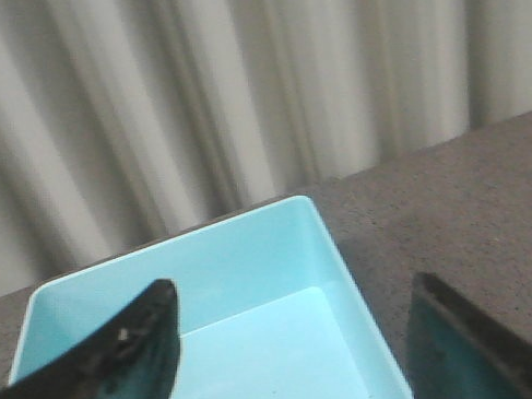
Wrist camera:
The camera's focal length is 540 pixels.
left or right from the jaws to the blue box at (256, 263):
Left
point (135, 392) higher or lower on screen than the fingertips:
Lower
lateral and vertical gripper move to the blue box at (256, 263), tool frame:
24 millimetres to the left, then 163 millimetres down
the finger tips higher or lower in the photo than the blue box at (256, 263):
Lower
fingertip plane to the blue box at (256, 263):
332 millimetres
